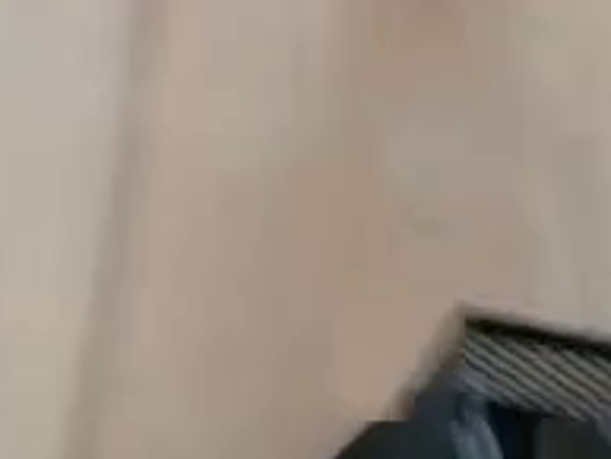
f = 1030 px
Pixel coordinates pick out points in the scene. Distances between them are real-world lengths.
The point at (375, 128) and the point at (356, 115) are 5 mm apart.
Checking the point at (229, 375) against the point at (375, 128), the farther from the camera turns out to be the point at (375, 128).
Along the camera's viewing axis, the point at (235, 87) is 246 mm out.
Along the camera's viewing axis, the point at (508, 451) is 176 mm out.
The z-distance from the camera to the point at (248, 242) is 223 mm.
